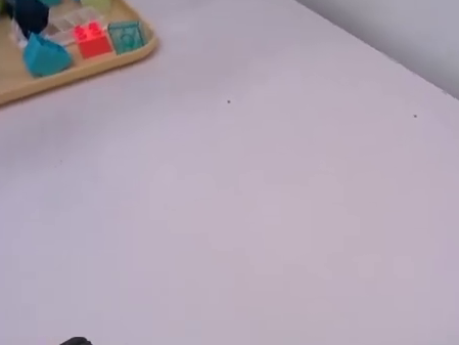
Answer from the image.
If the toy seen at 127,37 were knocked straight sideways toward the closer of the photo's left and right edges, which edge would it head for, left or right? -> left
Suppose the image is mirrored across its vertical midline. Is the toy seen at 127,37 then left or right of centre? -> right
